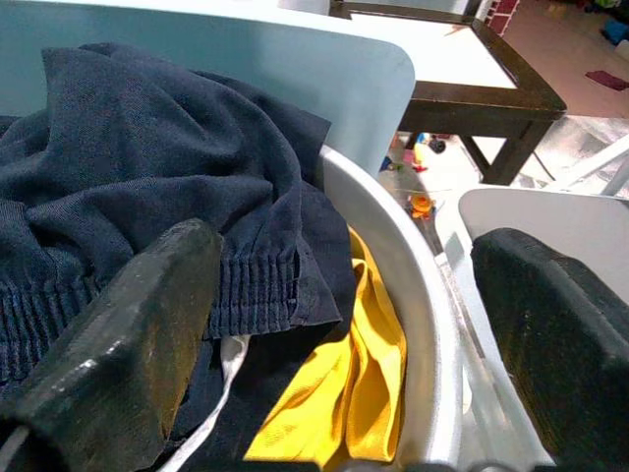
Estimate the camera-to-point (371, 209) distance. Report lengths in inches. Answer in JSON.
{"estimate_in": 10.9}
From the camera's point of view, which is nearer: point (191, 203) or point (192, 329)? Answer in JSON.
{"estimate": "point (192, 329)"}
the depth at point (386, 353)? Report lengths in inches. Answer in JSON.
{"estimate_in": 8.8}
